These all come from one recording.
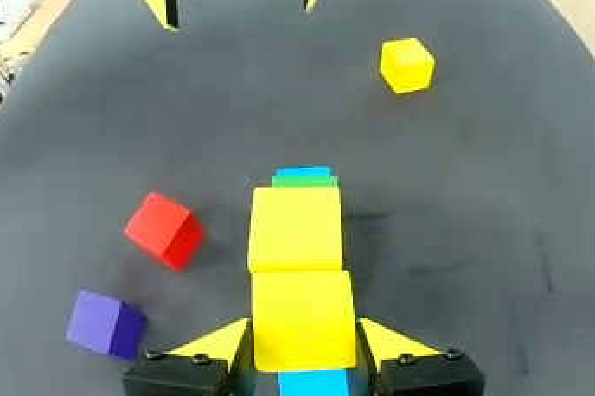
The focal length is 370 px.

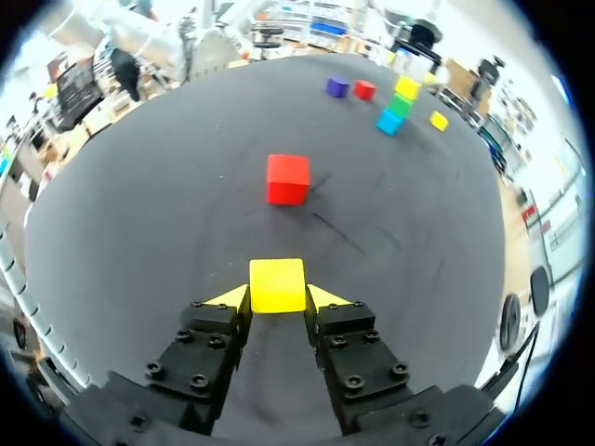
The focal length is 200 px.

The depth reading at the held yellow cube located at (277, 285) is 10 cm.
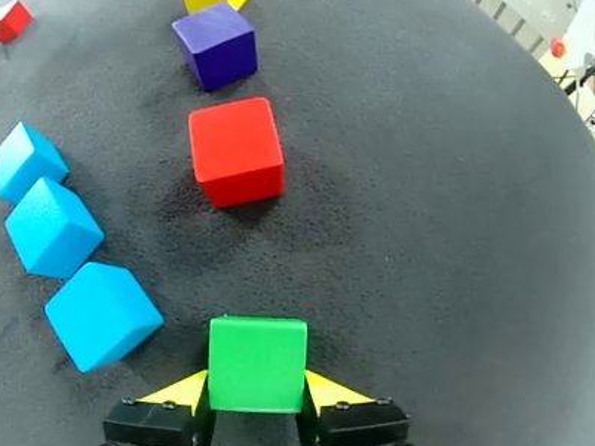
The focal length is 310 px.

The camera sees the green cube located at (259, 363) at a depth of 9 cm.
